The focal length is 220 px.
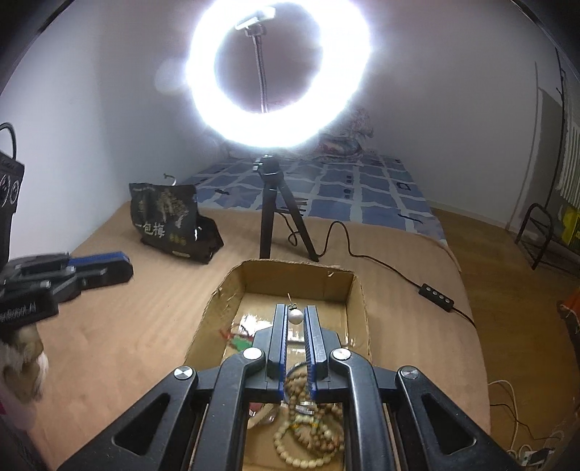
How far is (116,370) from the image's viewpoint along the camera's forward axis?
0.688ft

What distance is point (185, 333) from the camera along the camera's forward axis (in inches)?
10.97

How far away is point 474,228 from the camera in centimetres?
123.3

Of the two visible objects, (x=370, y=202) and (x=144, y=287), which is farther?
(x=370, y=202)

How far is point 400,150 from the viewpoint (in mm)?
1280

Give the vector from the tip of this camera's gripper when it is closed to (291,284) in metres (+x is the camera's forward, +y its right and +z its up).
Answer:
(0.191, -0.002, -0.011)

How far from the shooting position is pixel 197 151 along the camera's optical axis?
0.94 meters

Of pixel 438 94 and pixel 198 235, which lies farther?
pixel 438 94

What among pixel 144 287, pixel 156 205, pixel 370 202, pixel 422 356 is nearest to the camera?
pixel 422 356

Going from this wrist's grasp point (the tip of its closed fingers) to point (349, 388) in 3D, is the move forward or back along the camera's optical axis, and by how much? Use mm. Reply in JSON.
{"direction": "back", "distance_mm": 66}

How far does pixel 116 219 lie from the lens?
0.55 meters

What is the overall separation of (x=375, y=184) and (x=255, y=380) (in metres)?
0.87

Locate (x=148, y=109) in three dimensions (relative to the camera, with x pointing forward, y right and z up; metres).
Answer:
(0.577, -0.536, 0.533)

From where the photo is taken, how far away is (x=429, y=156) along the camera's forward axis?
4.057ft

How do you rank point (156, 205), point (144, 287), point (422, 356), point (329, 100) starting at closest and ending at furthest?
point (329, 100)
point (422, 356)
point (144, 287)
point (156, 205)

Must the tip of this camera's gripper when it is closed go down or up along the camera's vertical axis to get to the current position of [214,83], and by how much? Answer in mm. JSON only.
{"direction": "up", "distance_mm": 292}

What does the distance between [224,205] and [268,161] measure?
34.6 centimetres

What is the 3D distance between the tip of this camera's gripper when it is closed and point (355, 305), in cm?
17.1

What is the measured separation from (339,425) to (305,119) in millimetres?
345

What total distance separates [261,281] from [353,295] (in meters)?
0.13

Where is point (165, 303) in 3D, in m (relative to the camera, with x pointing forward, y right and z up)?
(0.320, -0.209, -0.084)

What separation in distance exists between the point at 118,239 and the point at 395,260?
679 millimetres

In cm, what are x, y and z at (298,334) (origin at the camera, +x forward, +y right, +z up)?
(27.9, 0.9, -10.8)

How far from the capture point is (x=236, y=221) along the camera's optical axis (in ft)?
1.75

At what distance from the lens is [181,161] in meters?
0.85

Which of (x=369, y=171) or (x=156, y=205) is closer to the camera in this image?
(x=156, y=205)

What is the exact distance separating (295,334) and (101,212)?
28.34 inches
